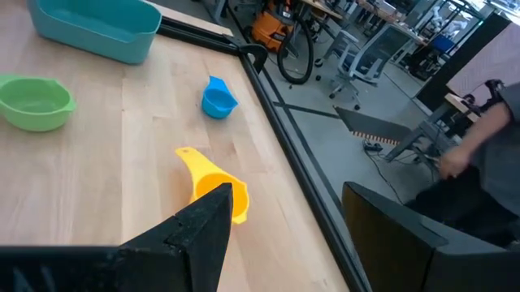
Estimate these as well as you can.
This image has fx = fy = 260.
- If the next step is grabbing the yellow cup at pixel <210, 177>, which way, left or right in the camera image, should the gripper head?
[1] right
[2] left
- 2
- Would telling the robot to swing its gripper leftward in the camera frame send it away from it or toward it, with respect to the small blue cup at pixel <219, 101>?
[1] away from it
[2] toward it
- 2
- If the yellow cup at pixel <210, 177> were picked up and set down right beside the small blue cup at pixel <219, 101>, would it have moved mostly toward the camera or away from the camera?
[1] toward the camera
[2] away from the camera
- 2
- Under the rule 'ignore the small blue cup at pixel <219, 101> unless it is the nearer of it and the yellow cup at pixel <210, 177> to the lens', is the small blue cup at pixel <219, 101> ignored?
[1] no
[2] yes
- 2
